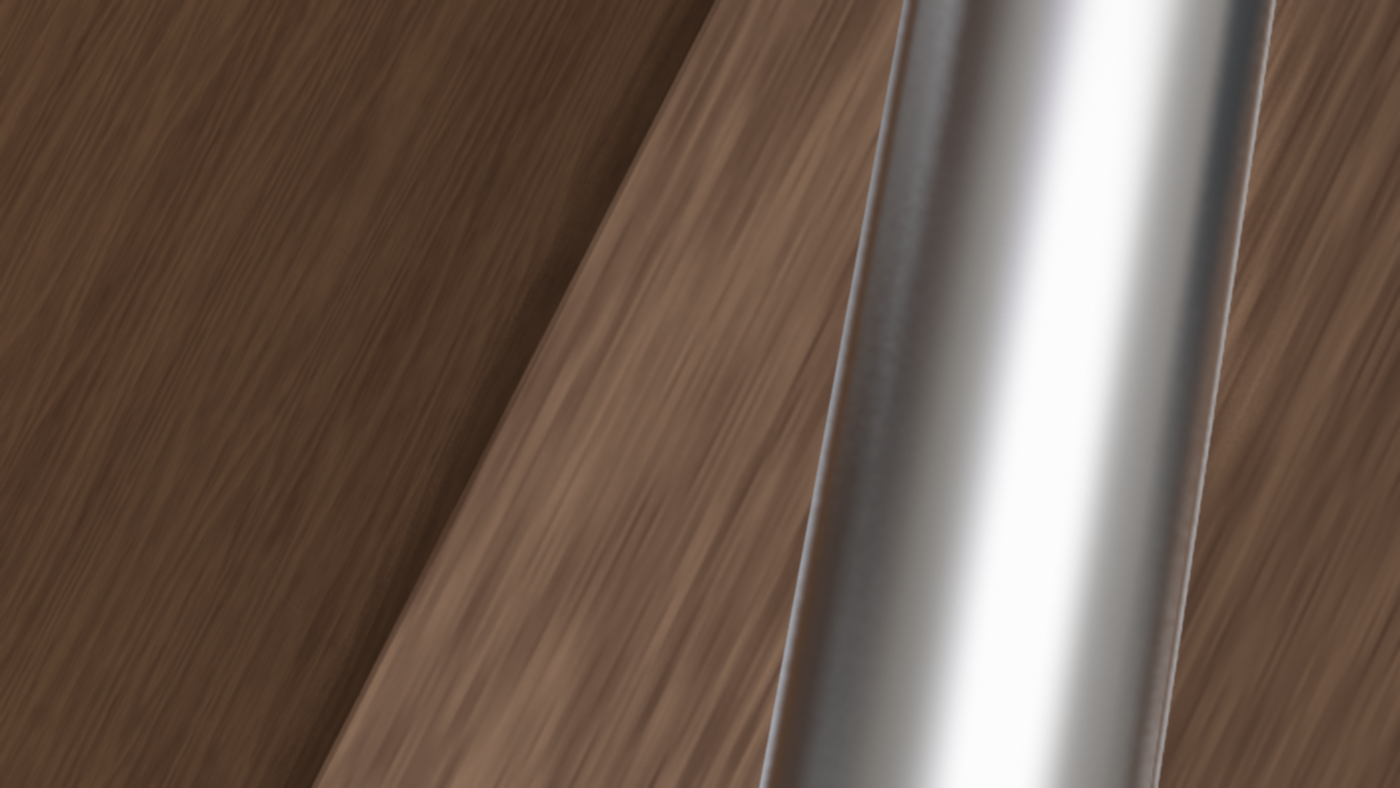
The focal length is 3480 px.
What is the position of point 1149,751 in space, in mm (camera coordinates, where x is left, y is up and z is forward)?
(-76, -61, 592)

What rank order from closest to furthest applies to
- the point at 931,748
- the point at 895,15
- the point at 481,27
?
the point at 931,748
the point at 895,15
the point at 481,27

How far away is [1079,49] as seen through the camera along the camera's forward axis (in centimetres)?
60.9

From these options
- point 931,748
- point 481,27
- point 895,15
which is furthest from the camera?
point 481,27

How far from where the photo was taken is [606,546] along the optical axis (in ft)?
3.53

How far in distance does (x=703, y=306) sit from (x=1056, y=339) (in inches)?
19.58

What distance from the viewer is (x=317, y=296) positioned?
1.83 metres

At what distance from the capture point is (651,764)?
1.07 m

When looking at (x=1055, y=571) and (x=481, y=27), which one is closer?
(x=1055, y=571)

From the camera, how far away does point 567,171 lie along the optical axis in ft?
6.06

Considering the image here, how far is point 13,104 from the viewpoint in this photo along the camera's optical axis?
1846 mm

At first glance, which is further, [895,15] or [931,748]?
[895,15]

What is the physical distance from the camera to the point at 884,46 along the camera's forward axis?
1.10 metres

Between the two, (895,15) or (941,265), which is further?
(895,15)

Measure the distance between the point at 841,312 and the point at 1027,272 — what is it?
19.32 inches

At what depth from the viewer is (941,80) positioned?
61.9 centimetres

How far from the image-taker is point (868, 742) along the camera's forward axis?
57.8 cm

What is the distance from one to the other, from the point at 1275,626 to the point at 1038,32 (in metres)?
0.50

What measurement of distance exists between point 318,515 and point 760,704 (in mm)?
780

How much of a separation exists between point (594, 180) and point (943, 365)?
1258 mm

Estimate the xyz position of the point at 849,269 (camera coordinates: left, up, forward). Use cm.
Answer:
(-4.7, 3.9, 109.0)

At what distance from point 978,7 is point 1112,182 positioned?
0.04 metres

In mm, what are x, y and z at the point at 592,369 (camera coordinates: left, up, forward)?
(33, 8, 1084)
